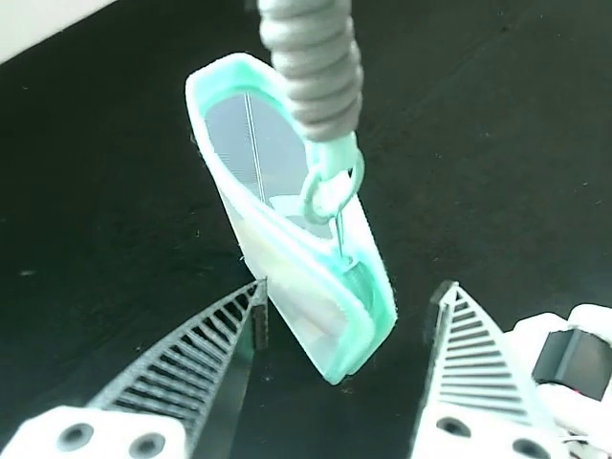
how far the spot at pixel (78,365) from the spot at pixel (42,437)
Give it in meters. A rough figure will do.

0.31 m

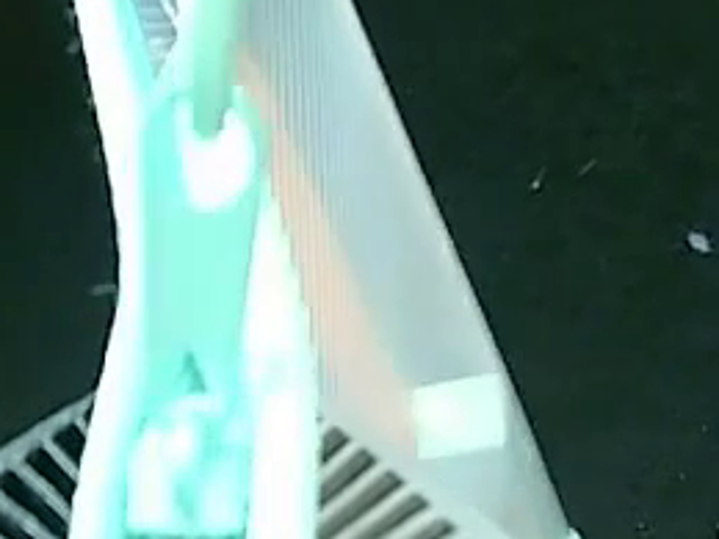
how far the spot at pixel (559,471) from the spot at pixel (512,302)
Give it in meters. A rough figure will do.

0.04 m

